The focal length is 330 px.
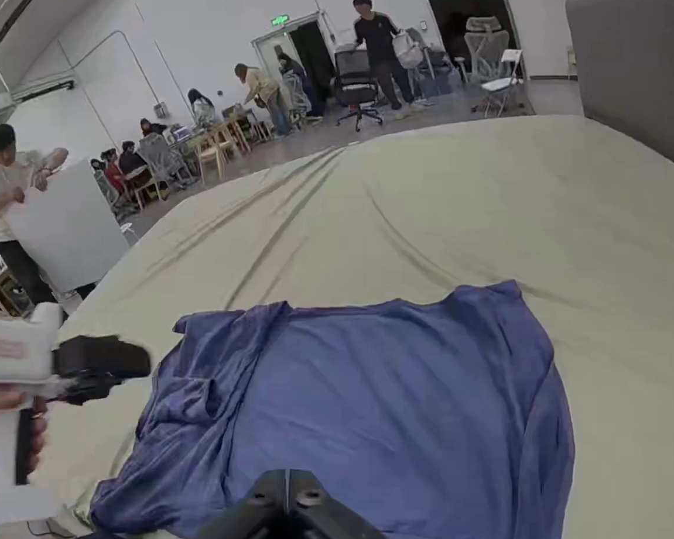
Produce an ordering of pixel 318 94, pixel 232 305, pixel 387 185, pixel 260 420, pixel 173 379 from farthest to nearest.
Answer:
pixel 318 94 > pixel 387 185 > pixel 232 305 > pixel 173 379 > pixel 260 420

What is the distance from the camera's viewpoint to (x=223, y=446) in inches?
12.80

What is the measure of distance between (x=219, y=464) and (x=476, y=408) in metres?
0.285

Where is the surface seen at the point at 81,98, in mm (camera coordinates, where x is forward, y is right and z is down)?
(6223, -6237, -4834)

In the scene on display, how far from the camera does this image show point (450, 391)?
1.065 ft

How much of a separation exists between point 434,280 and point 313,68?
7.020m

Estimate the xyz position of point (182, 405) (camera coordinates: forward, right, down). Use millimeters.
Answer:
(378, -203, 175)

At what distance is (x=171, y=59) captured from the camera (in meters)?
5.929

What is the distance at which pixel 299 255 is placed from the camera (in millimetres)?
669

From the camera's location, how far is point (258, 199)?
1.093 metres

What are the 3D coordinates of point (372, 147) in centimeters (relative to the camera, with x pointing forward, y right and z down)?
(122.6, 14.2, -46.5)

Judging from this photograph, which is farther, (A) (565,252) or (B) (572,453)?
(A) (565,252)

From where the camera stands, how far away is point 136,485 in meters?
0.274

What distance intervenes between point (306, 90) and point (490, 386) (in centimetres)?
707.8

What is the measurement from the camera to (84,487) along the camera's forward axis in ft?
1.032

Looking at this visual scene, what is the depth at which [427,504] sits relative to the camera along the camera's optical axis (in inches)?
9.21

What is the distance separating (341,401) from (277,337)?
0.507 feet

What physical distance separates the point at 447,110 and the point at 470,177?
3961 millimetres

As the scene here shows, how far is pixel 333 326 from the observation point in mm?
456

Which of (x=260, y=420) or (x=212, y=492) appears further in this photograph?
(x=260, y=420)

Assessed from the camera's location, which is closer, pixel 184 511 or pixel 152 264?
pixel 184 511

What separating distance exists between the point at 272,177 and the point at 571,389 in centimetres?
124.6

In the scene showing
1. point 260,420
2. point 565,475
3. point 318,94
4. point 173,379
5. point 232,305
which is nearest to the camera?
point 565,475
